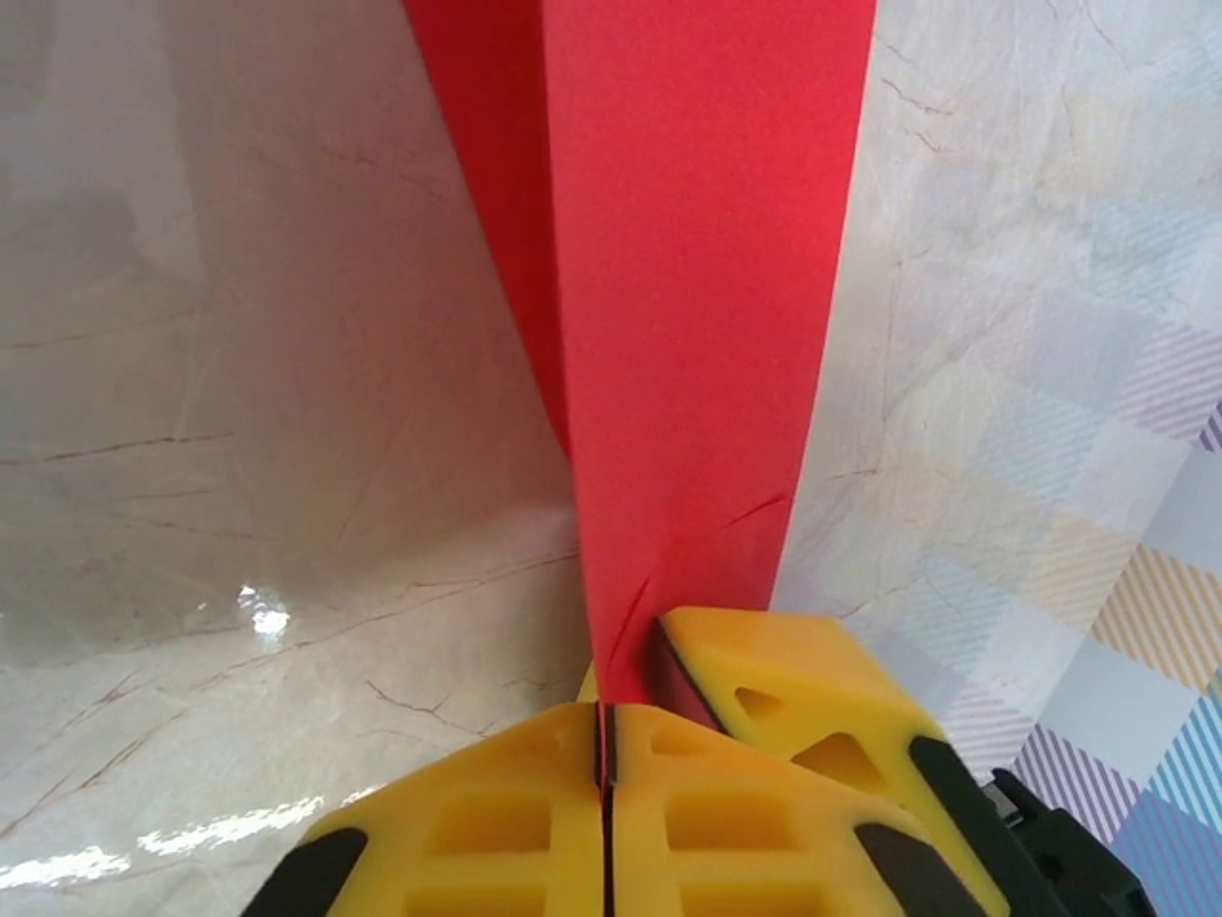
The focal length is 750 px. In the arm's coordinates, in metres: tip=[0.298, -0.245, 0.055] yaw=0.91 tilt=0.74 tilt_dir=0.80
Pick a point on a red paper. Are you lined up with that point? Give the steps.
Red paper: pixel (697, 287)
Going straight down, the gripper lands at: (446, 600)
Error right in the picture ≈ 0.044 m
Error up in the picture ≈ 0.042 m
Picture right, in the arm's axes = (cos(yaw), sin(yaw)) = (cos(0.91), sin(0.91)) = (0.614, 0.790)
Picture up, in the arm's axes = (-sin(yaw), cos(yaw)) = (-0.790, 0.614)
Move = error right × picture right + error up × picture up = 0.044 × (0.614, 0.790) + 0.042 × (-0.790, 0.614) = (-0.006, 0.061) m
Target = tip + move = (0.298, -0.245) + (-0.006, 0.061) = (0.292, -0.184) m
Distance to move = √((-0.006)² + 0.061²) = 0.061 m
Lined up (within 0.02 m)? 0.061 ≥ 0.02, so no
